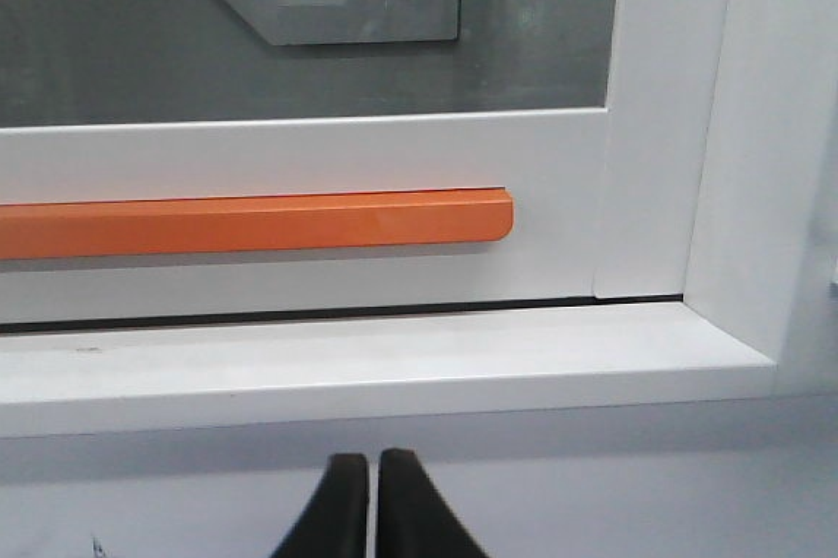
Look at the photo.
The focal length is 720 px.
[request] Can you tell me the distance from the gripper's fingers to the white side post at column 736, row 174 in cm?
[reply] 32.4
